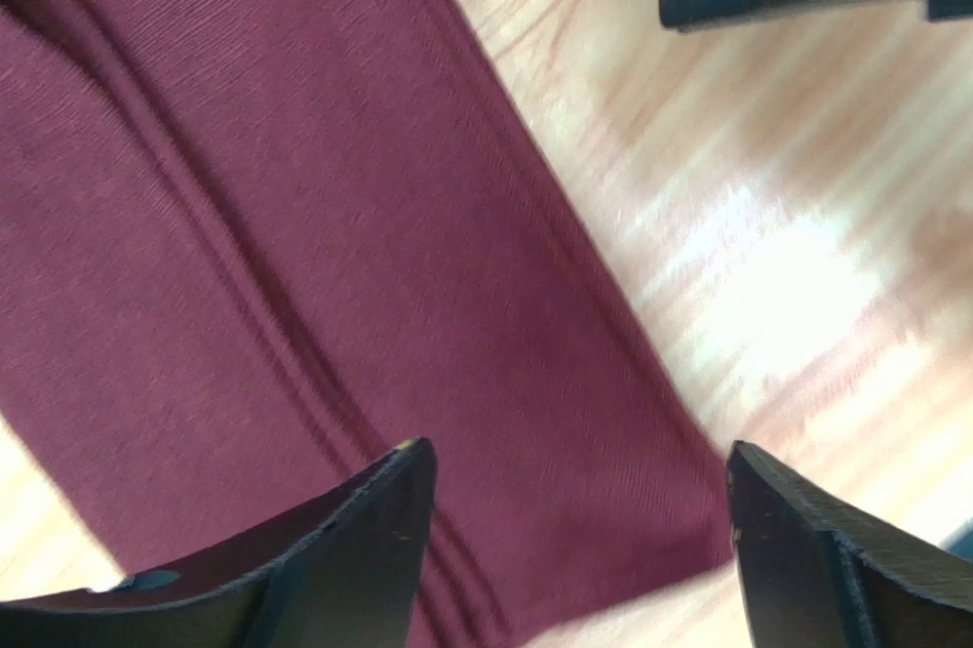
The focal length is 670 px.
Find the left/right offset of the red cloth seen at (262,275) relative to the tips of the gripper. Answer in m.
0.089m left.
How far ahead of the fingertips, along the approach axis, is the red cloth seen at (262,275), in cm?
5.7cm.
